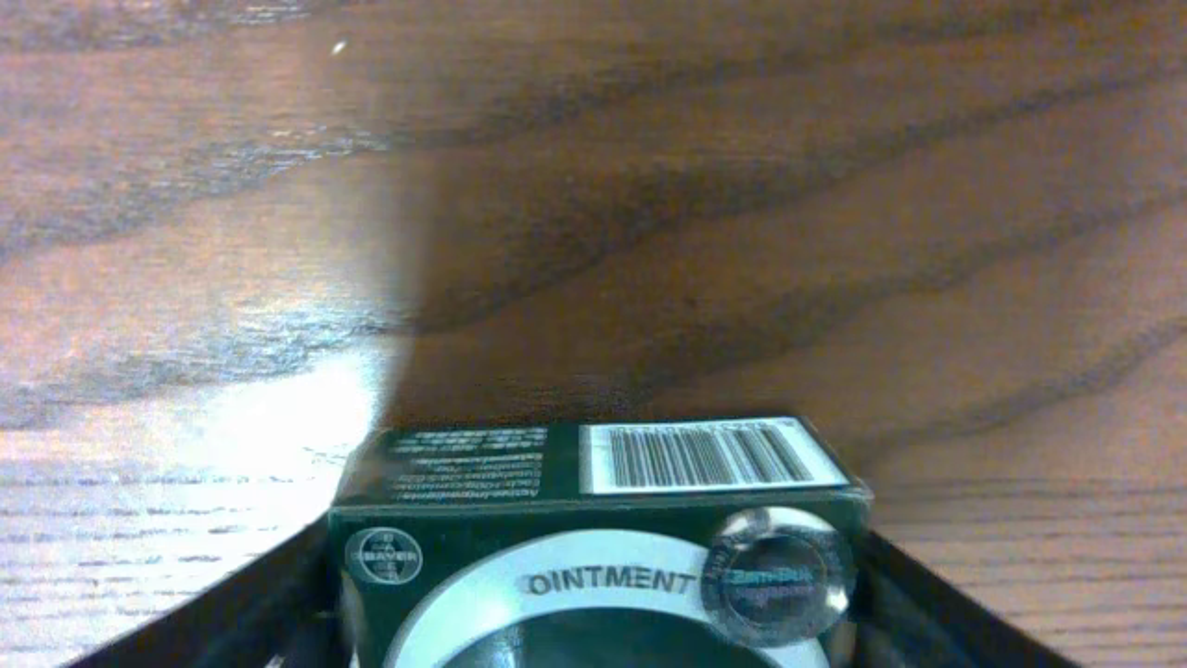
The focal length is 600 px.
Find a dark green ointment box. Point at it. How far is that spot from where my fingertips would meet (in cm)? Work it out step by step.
Where the fingertips would meet: at (586, 552), depth ≈ 9.5 cm
Dark green ointment box: at (549, 546), depth ≈ 7.0 cm
Forward = object depth - fingertip depth = 7.0 - 9.5 = -2.5 cm
Right of the fingertips ≈ -0.4 cm
Down from the fingertips ≈ -1.0 cm
Distance = sqrt(forward^2 + right^2 + down^2) = sqrt((-2.5)^2 + (-0.4)^2 + (-1.0)^2) = 2.7 cm
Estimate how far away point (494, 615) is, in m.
0.07
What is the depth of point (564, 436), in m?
0.09
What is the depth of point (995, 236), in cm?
8.2
